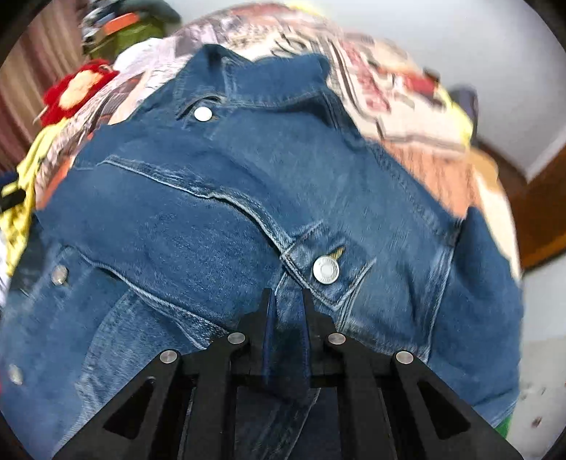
**For my depth test, please say which of pixel (370, 295) and pixel (214, 170) is the farther object.**
Pixel (214, 170).

**What's the depth of pixel (435, 342) in this frame in centimeters?**
Approx. 10.6cm.

**Roughly how far is pixel (435, 342) from pixel (308, 152) in the actual scene in centimeters?**
Approx. 17.7cm.

**Find the distance between pixel (255, 141) and the camera. (in centimeters)**
Approx. 18.5cm.

**Is the distance from the camera to pixel (308, 152) greater than the distance to pixel (373, 263)? (Y/N)**
Y.

**What is the Euclidean distance between pixel (214, 170) and pixel (373, 263) in centimeters?**
Approx. 13.7cm.

